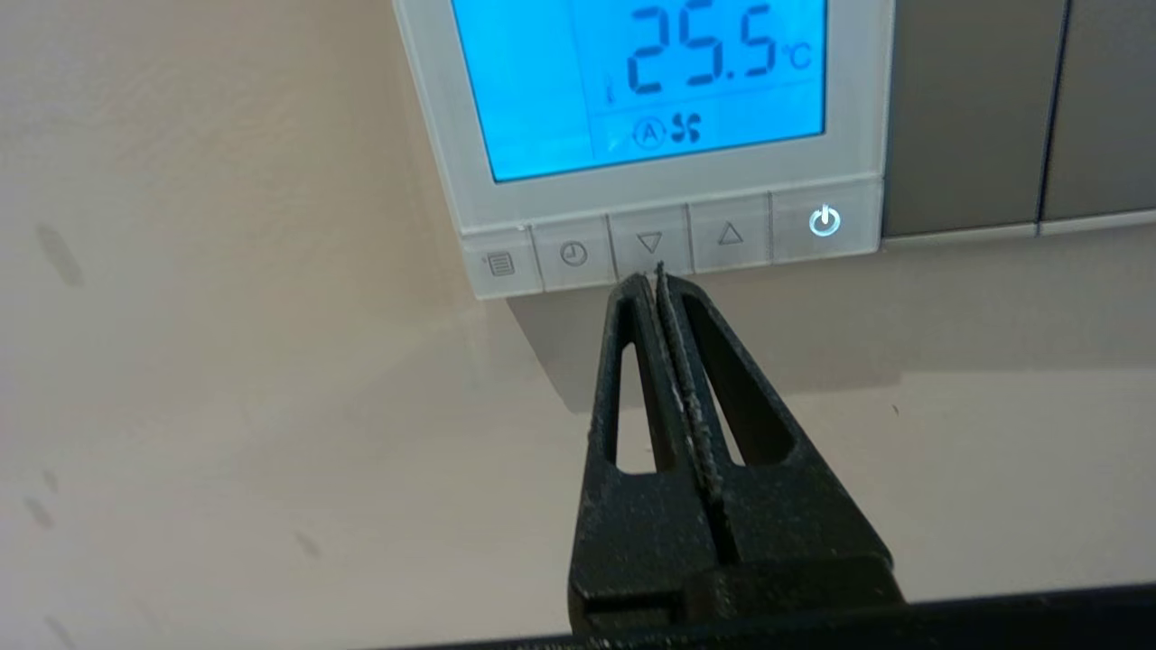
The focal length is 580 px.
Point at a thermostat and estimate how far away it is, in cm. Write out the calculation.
Location: (656, 127)
Opposite edges: (433, 148), (884, 148)
Size in the image = 884 - 433 = 451 px
True size ≈ 8.4 cm
Depth = focal length * true size / size in the image = 580 * 8.4 / 451 = 10.8 cm
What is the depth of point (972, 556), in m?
0.172
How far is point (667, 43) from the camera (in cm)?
10.1
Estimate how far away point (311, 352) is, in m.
0.155
